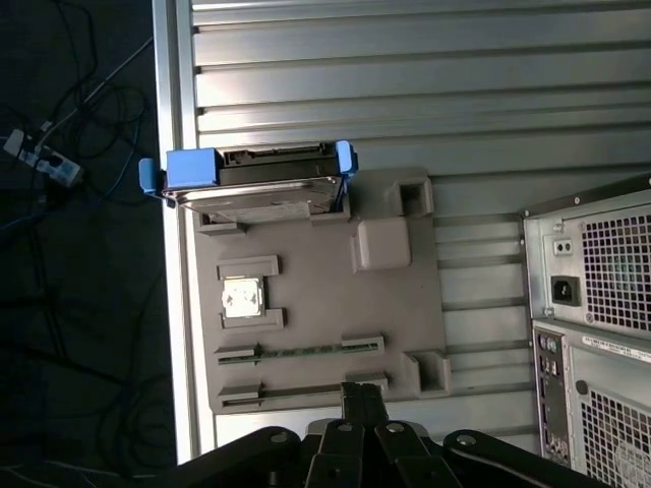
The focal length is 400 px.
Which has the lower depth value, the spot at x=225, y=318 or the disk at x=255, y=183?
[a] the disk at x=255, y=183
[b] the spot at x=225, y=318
[a]
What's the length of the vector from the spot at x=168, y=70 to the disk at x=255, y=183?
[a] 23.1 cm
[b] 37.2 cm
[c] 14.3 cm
[a]
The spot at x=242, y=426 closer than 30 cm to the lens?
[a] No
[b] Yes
[a]
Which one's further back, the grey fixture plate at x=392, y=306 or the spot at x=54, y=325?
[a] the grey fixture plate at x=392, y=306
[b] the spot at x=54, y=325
[b]
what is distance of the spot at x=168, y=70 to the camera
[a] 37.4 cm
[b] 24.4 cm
[a]
